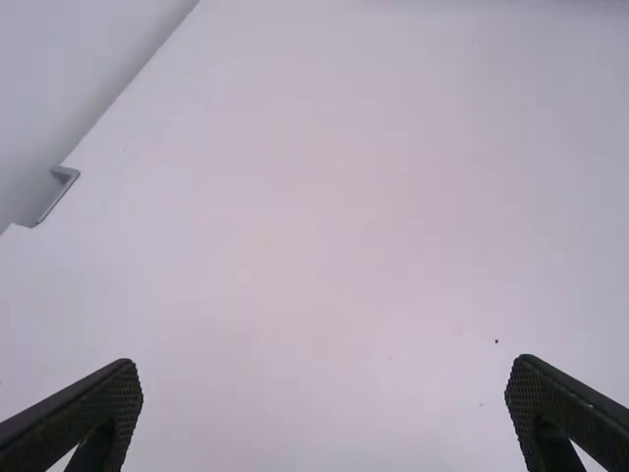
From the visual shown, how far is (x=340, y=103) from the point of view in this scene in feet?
1.14

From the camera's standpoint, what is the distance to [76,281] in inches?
11.52

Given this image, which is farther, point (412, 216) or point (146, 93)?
point (146, 93)

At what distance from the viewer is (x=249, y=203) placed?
304mm

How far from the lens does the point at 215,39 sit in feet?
1.44

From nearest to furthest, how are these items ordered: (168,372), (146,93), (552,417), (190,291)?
(552,417) → (168,372) → (190,291) → (146,93)

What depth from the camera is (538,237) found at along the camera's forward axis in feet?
0.83

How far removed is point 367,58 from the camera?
375 millimetres

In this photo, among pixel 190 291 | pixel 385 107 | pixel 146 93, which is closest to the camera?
pixel 190 291

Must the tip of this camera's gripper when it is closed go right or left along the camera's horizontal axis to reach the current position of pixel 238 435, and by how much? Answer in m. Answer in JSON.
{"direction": "left", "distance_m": 0.049}

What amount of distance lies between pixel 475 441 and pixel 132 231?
0.28 meters

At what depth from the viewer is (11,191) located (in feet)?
1.16

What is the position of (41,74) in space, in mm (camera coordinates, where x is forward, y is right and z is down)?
(358, -265, -156)

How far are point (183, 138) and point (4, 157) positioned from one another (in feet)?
0.52

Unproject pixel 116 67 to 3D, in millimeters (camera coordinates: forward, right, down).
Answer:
(426, -232, -193)

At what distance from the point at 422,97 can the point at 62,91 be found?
35.0cm

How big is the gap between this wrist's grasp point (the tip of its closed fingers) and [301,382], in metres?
0.14

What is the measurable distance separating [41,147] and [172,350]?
26.8 centimetres

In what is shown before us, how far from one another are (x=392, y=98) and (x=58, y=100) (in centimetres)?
32.7

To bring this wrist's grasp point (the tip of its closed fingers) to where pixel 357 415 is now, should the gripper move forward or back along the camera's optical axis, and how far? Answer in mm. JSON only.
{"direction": "forward", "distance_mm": 119}

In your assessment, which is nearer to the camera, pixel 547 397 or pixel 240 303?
pixel 547 397

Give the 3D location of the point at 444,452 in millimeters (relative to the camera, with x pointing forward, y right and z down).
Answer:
(198, 63, 111)

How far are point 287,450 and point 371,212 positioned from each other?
16.3 centimetres

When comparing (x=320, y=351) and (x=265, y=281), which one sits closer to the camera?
(x=320, y=351)

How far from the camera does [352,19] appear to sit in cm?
41.3

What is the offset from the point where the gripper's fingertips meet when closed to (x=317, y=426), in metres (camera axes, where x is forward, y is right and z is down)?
(0.120, -0.003, 0.070)

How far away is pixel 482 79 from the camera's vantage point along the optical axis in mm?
336
